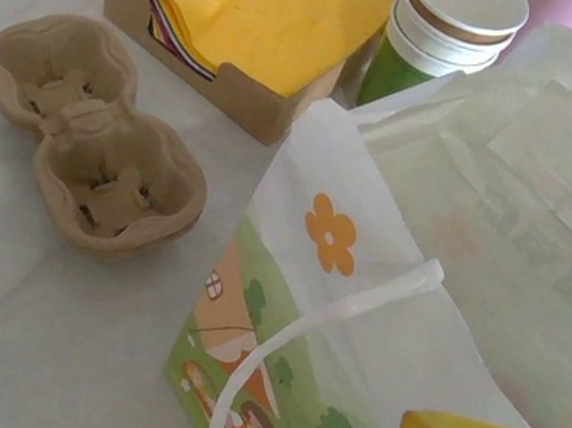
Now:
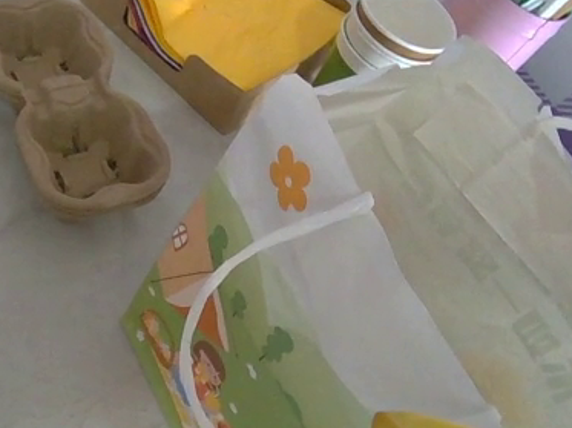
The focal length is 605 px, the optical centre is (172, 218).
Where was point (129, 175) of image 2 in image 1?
[163, 203]
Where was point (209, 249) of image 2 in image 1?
[246, 304]
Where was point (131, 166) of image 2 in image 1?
[163, 194]
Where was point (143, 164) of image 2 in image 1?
[176, 192]
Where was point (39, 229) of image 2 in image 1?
[69, 271]
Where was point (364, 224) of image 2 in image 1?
[430, 303]
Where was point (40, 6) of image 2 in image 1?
[56, 28]
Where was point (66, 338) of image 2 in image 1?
[104, 392]
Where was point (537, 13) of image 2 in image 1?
out of view
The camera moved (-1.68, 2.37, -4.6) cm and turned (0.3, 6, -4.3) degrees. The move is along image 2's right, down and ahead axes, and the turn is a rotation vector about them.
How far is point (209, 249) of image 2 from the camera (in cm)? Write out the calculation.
In image 1: (246, 304)
Lens distortion: small
Without the rotation = (246, 304) rotated by (-0.3, -6, 4.3) degrees = (176, 310)
Shift in y = 310 - 249 = 61 px
Pixels from centre = 310 - 218 = 92 px
Depth = (focal length · move down - pixels from centre · move ahead) / shift = (605 · 2.37 - 92 · (-4.6)) / 61 = (1433.85 - (-423.2)) / 61 = 1857.05 / 61 = 30.4 cm
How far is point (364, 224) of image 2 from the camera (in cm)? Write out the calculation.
In image 1: (430, 303)
Lens distortion: small
Without the rotation = (430, 303) rotated by (-0.3, -6, 4.3) degrees = (351, 319)
Shift in y = 319 - 224 = 95 px
Pixels from centre = 319 - 218 = 101 px
Depth = (focal length · move down - pixels from centre · move ahead) / shift = (605 · 2.37 - 101 · (-4.6)) / 95 = (1433.85 - (-464.6)) / 95 = 1898.45 / 95 = 20.0 cm
